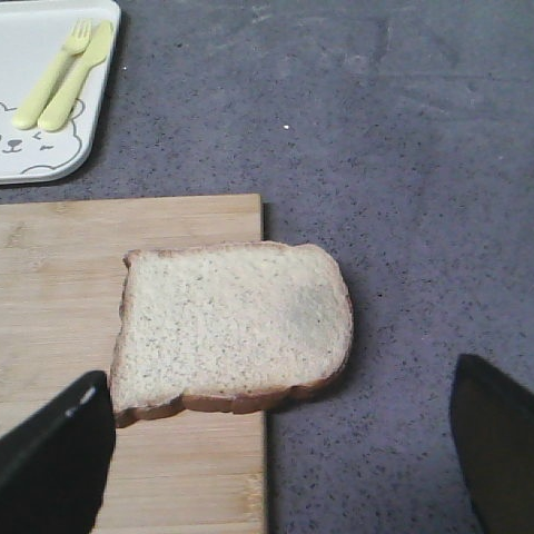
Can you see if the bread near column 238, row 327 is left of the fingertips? yes
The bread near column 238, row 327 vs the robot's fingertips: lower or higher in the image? higher
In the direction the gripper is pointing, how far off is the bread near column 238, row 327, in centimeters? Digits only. 19.0
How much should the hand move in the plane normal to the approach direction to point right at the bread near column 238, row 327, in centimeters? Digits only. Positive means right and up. -2.6, -8.4
